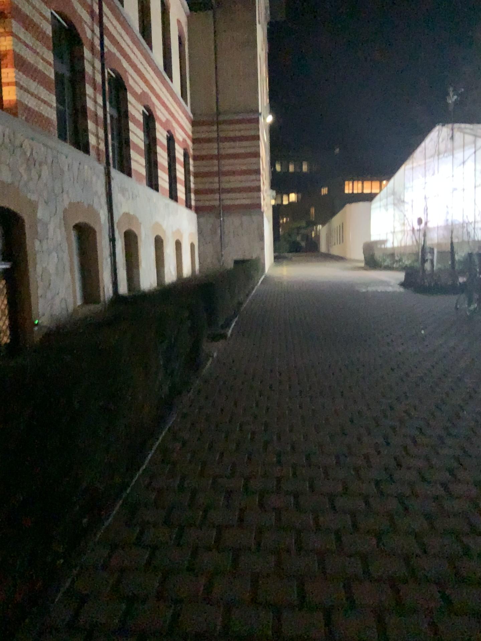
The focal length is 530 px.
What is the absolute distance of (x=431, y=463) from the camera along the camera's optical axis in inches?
135

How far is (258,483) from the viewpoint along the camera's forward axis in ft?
10.5

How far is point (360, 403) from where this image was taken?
185 inches

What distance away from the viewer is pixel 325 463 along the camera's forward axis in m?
3.47

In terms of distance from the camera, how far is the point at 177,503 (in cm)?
298

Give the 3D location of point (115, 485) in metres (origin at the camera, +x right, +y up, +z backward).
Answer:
(-0.74, -1.03, -3.19)

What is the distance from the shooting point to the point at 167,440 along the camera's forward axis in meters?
3.89

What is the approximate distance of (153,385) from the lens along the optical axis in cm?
450

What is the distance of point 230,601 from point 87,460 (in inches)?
50.4

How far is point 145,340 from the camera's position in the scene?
427cm

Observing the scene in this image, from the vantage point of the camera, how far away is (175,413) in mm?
4523

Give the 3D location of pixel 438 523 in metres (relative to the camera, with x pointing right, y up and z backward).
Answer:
(1.02, -1.07, -2.73)

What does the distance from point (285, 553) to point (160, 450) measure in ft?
4.73

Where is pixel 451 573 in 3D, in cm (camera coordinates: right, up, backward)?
(92, -113, -232)

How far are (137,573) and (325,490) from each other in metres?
1.22

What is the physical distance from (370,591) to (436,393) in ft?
9.78

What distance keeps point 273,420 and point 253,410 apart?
0.30 m
